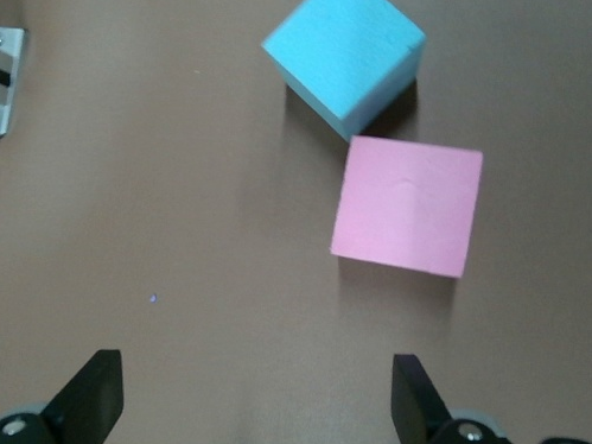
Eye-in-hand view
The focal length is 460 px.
Query: how far is it the spot at pixel (300, 361) to the spot at pixel (298, 327)
Give it in meters. Tell me briefly.
Result: About 0.021 m apart.
Query: What is the true 3D distance from the spot at pixel (23, 196) to the spot at pixel (228, 246) in meters? Tell me briefly.
Result: Straight line: 0.162 m.
Query: From the camera, how far is the spot at pixel (23, 196) in meters? Answer in a sentence.
Result: The spot at pixel (23, 196) sits about 0.330 m away.
Query: Camera-wise, the spot at pixel (459, 234) or the spot at pixel (269, 229), which is closer? Answer in a sentence.
Result: It's the spot at pixel (459, 234).
Query: Could you estimate how far the spot at pixel (298, 327) is from the camera in meters? Tell me briefly.
Result: 0.290 m, roughly.
Query: Which is the more distant of the spot at pixel (466, 437) and the spot at pixel (300, 361)? Answer in a sentence.
Result: That would be the spot at pixel (300, 361).
Query: Tell me how far it is between the spot at pixel (466, 437) and the spot at pixel (269, 229). Give it in meters. Answer in a sentence.
Result: I get 0.202 m.
